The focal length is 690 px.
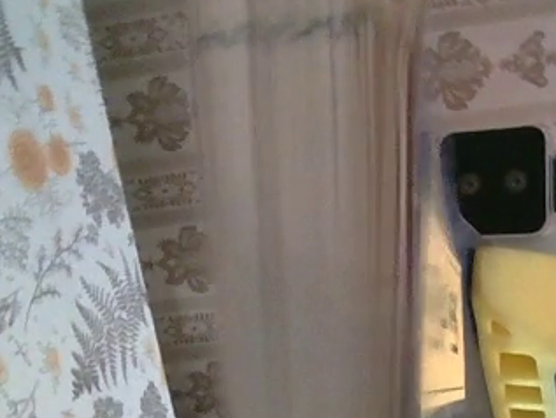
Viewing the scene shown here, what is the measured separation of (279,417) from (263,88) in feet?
0.096

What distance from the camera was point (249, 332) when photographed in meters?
0.062

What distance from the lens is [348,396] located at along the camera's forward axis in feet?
0.201

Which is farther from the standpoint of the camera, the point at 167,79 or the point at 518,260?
the point at 167,79

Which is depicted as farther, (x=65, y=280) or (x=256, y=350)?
(x=65, y=280)

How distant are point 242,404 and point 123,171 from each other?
645 millimetres

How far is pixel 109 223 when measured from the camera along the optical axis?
57.5cm

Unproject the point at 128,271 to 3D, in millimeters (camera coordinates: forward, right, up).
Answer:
(597, -125, -54)

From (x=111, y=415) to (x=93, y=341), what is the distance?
0.060m

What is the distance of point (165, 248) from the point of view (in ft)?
2.269

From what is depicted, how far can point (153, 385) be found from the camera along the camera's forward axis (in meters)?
0.607

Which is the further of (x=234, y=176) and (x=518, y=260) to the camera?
(x=518, y=260)

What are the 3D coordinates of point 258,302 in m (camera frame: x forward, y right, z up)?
(0.062, -0.002, -0.009)

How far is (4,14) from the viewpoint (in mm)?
478

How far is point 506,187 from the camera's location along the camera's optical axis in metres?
0.249

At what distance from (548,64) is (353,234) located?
60.2cm

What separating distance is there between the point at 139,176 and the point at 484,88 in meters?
0.336

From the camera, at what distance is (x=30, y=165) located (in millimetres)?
478

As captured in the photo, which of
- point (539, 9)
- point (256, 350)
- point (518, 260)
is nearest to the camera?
point (256, 350)

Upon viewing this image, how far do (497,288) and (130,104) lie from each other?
55.9 cm

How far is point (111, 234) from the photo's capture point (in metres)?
0.576

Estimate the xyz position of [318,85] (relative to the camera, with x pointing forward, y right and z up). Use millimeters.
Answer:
(62, 4, 11)

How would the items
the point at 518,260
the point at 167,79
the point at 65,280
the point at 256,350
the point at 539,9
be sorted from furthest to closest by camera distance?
1. the point at 167,79
2. the point at 539,9
3. the point at 65,280
4. the point at 518,260
5. the point at 256,350
